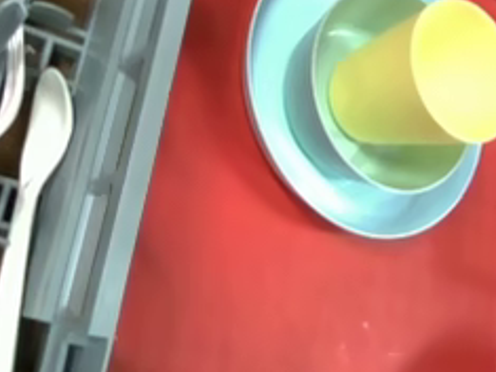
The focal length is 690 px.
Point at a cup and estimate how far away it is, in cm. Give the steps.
Position in the image: (427, 83)
Opposite edges: (423, 9), (423, 144)
Size in the image = 144 - 9 = 135 px
True size ≈ 6.9 cm
Depth = focal length × true size / size in the image = 690 × 6.9 / 135 = 35.3 cm
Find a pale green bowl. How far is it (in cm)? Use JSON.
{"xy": [402, 168], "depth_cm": 39.7}
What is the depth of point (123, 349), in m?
0.328
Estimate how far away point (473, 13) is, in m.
0.363
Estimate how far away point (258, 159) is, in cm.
38.6
